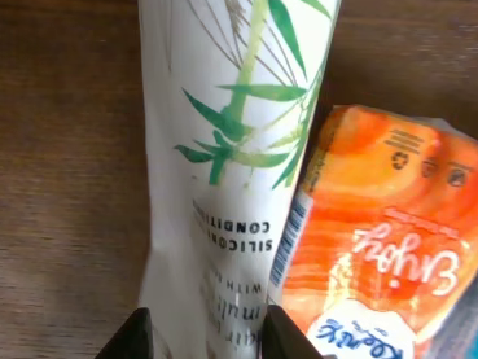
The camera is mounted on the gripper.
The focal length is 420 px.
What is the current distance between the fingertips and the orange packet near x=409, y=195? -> Around 0.060 m, I'd say.
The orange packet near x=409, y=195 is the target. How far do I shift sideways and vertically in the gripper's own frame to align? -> You'd move 0.051 m to the right and 0.022 m up.
